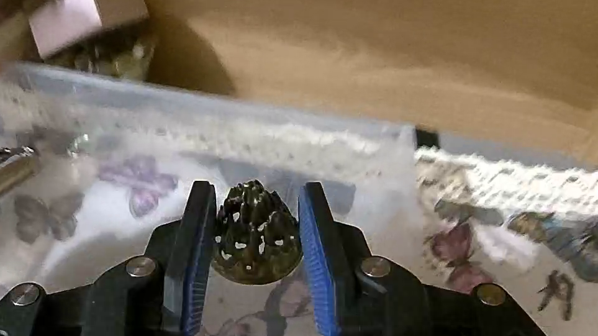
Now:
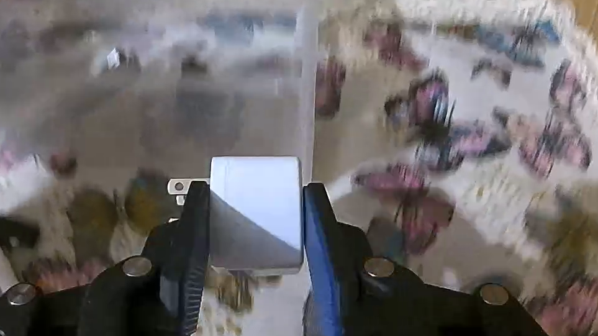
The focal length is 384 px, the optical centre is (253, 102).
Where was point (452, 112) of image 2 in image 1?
out of view
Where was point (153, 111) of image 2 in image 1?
hidden
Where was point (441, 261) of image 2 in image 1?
out of view
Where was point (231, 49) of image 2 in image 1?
hidden
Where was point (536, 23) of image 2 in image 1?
out of view
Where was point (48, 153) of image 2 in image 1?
out of view
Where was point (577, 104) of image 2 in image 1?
out of view
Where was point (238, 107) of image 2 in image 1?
out of view
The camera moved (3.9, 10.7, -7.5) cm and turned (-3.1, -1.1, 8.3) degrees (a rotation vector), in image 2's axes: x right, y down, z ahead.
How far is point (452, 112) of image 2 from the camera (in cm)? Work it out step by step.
Match in image 1: out of view, so can't triangulate
Estimated depth ≈ 22.0 cm
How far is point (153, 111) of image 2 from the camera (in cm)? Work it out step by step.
Match in image 1: hidden, so can't triangulate
Estimated depth ≈ 25.1 cm
